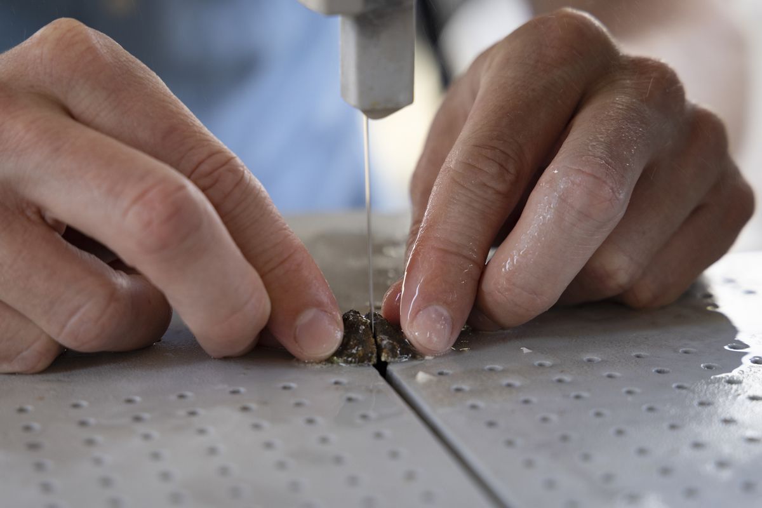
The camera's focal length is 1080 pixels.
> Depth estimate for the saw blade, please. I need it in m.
approx. 0.294 meters
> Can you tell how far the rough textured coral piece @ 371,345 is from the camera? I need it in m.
approx. 0.286 meters
